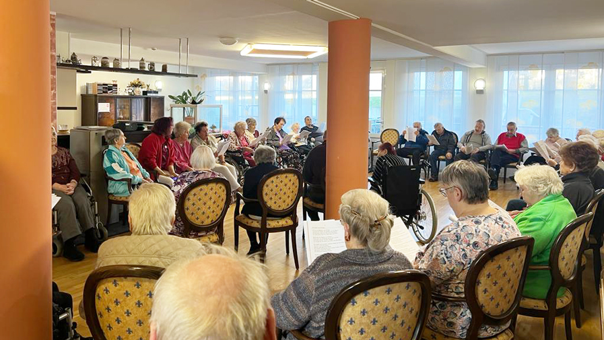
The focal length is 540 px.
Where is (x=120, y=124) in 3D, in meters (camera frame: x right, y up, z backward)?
(-2.25, 0.57, -6.70)

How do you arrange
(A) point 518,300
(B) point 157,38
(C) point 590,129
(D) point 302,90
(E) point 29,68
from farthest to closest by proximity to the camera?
1. (D) point 302,90
2. (C) point 590,129
3. (B) point 157,38
4. (A) point 518,300
5. (E) point 29,68

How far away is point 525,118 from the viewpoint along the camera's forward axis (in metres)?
10.9

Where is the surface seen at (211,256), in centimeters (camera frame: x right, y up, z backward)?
(-18, -17, -106)

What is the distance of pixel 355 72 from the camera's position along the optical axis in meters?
4.74

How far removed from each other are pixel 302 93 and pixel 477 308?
1179 cm

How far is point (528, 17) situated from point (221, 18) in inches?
131

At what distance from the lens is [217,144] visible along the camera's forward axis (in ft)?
25.3

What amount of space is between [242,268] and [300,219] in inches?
227

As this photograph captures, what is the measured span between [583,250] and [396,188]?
219 centimetres

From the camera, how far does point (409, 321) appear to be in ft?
6.75

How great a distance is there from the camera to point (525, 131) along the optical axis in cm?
1093

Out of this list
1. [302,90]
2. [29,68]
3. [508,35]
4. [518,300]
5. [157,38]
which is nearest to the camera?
[29,68]

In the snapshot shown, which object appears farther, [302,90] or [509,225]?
[302,90]

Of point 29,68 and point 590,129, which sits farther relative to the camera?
point 590,129

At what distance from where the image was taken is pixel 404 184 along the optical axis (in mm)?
5348

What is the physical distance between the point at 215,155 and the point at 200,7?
238 centimetres

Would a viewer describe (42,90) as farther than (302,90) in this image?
No

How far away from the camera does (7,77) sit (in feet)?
5.34

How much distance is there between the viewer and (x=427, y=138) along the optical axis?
36.6 ft

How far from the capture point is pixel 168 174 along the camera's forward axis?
622 cm

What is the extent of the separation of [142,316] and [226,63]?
11.2m

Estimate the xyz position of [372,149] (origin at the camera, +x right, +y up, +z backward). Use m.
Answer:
(1.46, 0.42, -11.26)
